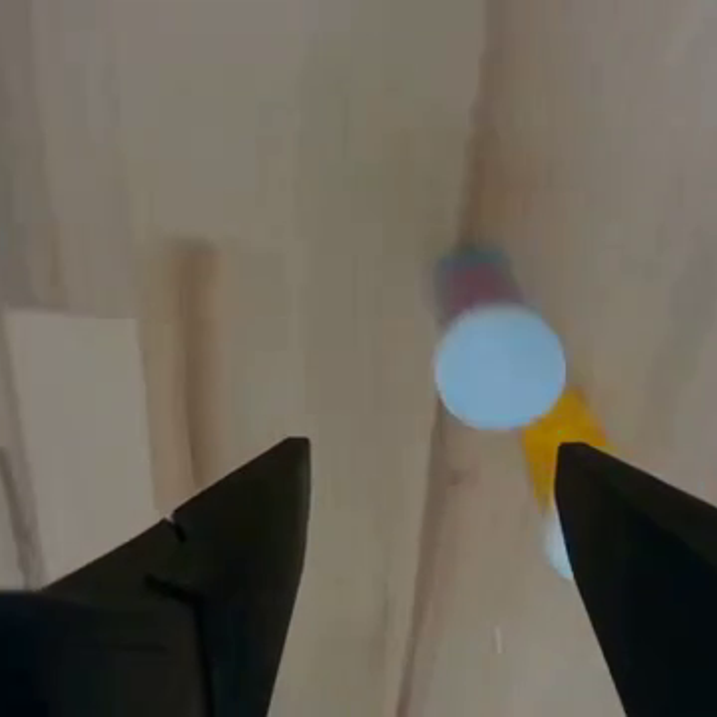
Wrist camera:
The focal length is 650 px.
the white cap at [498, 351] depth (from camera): 0.12m
